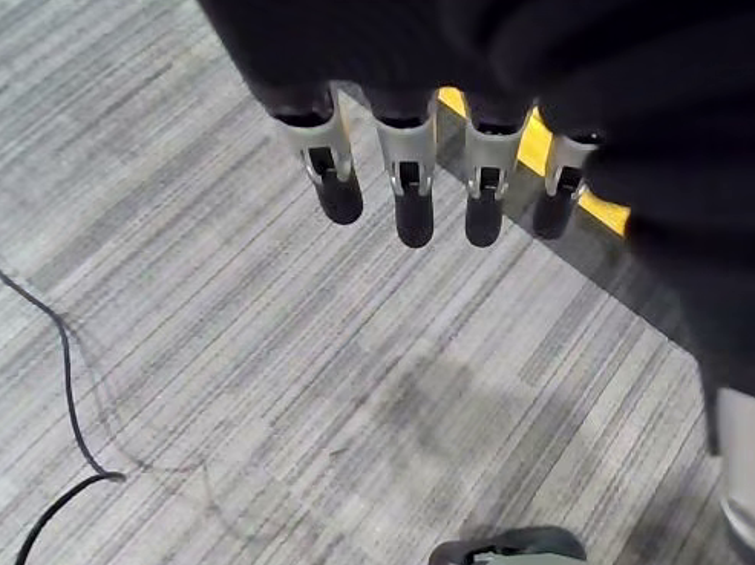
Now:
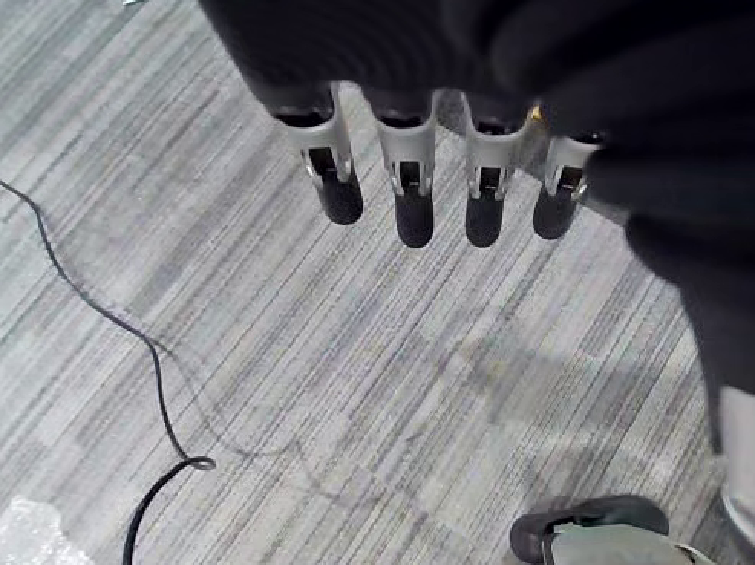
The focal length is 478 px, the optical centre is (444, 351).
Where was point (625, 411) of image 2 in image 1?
[555, 442]
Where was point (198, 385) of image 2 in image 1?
[100, 372]
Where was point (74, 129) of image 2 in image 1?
[0, 78]
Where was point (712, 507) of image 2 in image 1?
[629, 544]
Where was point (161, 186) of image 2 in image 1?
[92, 153]
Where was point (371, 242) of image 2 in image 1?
[318, 243]
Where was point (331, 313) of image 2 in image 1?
[265, 311]
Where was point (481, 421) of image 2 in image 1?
[412, 441]
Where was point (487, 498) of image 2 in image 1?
[409, 522]
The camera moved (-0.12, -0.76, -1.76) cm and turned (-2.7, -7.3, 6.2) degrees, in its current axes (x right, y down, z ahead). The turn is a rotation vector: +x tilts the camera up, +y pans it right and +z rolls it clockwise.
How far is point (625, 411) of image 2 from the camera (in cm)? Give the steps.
Same point in image 1: (555, 442)
Lens distortion: small
With the camera's turn undone = (555, 442) rotated by (2.7, 7.3, -6.2) degrees = (629, 406)
Disparity in y = 406 - 411 = -5 px, too small to triangulate
Depth by eye ~ 61.8 cm
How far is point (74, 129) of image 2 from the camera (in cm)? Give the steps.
Same point in image 1: (0, 78)
Lens distortion: small
With the camera's turn undone = (0, 78) rotated by (2.7, 7.3, -6.2) degrees = (68, 121)
Disparity in y = 121 - 129 = -8 px, too small to triangulate
Depth by eye ~ 76.3 cm
